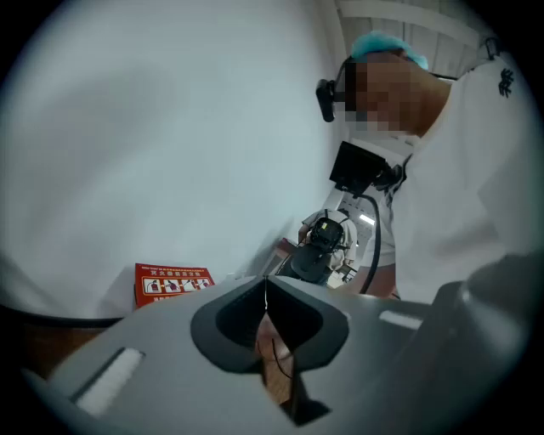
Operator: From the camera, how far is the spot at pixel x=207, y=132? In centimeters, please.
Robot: It's about 39.6 centimeters away.
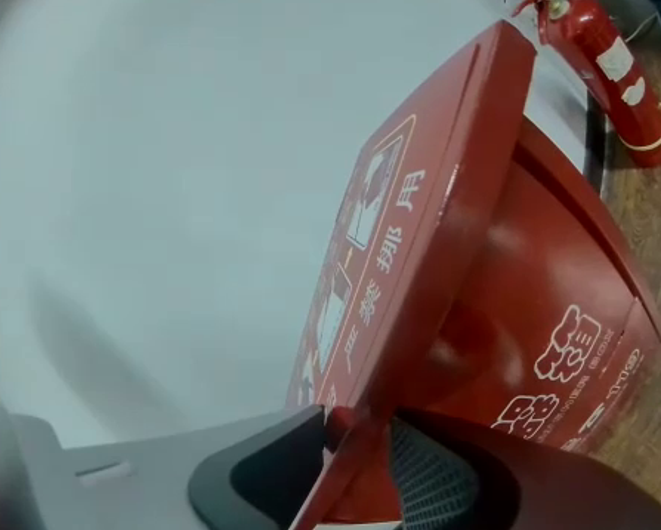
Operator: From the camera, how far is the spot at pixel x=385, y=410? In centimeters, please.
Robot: It's about 7.7 centimeters away.
